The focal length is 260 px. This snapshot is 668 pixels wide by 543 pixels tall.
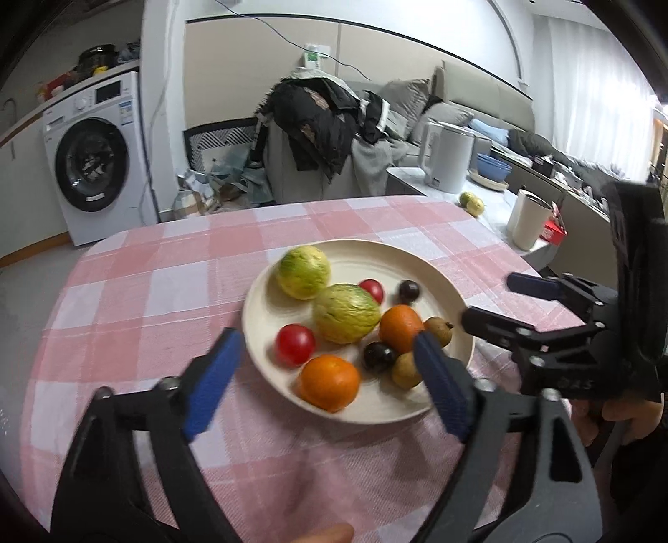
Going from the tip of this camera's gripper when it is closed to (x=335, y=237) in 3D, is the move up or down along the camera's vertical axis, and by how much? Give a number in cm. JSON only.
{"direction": "up", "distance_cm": 6.6}

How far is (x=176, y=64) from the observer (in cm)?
89.9

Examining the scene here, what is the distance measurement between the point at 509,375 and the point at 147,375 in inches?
12.72

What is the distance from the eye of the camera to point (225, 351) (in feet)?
0.29

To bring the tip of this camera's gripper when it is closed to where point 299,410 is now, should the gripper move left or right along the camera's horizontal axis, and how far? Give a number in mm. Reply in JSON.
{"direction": "left", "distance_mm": 19}

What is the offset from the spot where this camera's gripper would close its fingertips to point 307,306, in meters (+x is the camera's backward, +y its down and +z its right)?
(-0.105, 0.008, -0.018)

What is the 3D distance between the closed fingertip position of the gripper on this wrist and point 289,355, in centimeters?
6.1

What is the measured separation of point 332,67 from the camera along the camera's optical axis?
1407 mm

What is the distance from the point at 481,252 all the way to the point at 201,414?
38.7cm

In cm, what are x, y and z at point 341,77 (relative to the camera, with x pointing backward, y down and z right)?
(-146.9, -128.5, 10.2)

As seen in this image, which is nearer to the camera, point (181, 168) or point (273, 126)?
point (273, 126)

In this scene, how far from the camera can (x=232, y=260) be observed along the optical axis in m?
0.29

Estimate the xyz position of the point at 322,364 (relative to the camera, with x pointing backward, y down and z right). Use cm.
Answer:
(-15.6, 6.7, -0.3)

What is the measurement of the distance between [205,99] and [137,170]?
0.72m

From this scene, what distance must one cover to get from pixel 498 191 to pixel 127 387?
4.052ft

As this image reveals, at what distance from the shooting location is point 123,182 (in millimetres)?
880

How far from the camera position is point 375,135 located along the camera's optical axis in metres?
1.07

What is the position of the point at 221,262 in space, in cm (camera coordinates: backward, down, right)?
(-28.6, 0.1, -12.5)

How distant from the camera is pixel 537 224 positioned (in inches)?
18.38

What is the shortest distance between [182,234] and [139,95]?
105.5 centimetres

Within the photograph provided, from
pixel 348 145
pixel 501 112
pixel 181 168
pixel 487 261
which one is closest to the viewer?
pixel 487 261

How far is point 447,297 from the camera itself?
234mm

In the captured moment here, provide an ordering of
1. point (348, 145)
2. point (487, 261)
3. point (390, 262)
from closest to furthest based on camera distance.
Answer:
1. point (390, 262)
2. point (487, 261)
3. point (348, 145)

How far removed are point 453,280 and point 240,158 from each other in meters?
1.62

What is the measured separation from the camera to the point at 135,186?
3.100ft

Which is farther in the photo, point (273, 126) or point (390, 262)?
point (273, 126)
